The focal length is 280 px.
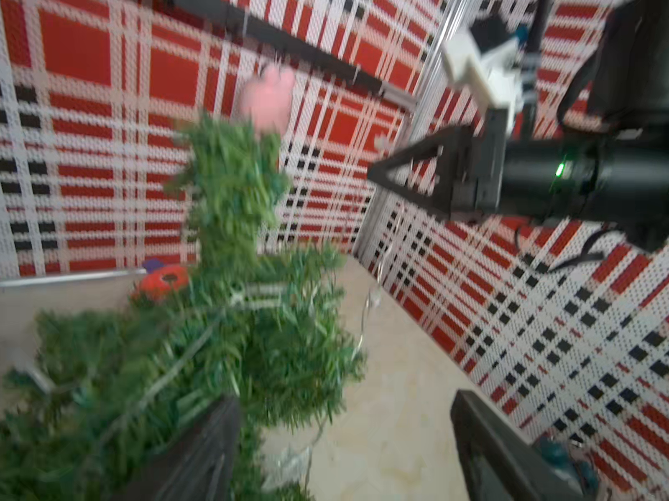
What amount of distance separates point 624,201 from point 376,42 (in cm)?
60.5

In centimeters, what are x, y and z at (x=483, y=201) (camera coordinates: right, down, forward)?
(9.4, -2.9, 17.4)

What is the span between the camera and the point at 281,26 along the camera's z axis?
1.646ft

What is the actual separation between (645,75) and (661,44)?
14 millimetres

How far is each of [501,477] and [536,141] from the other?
193 mm

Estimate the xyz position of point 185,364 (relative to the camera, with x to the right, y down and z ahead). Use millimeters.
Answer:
(-80, 57, 156)

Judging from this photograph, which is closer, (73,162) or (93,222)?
(73,162)

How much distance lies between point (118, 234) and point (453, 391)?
73.4 centimetres

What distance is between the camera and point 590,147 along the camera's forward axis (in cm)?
17.0

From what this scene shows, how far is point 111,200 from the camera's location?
0.528 metres

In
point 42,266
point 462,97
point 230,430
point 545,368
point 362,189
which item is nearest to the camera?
point 230,430

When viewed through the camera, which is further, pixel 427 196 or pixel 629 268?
pixel 629 268

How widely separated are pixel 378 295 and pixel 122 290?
22.22 inches

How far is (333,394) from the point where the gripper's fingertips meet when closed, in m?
0.094

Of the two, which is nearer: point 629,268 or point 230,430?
point 230,430

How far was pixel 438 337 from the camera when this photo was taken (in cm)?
76.6

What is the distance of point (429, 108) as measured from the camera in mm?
746

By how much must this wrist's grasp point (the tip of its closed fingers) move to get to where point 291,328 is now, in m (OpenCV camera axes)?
(-0.031, -0.002, 0.087)

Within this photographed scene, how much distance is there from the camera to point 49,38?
0.378m

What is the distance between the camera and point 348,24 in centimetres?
55.9

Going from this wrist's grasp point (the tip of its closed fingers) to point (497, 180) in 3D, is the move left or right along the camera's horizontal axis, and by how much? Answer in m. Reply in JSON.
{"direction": "right", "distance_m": 0.098}

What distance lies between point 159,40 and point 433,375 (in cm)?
74.5

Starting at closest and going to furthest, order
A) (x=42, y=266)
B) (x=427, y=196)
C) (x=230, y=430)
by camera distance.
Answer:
(x=230, y=430) < (x=427, y=196) < (x=42, y=266)

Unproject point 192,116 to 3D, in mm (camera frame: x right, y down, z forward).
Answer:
(-254, -227, 517)

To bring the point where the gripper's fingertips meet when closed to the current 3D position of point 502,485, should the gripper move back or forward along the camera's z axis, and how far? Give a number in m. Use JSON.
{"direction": "back", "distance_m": 0.029}

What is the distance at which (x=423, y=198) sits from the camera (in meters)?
0.225

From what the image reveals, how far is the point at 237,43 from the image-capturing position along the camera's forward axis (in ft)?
1.593
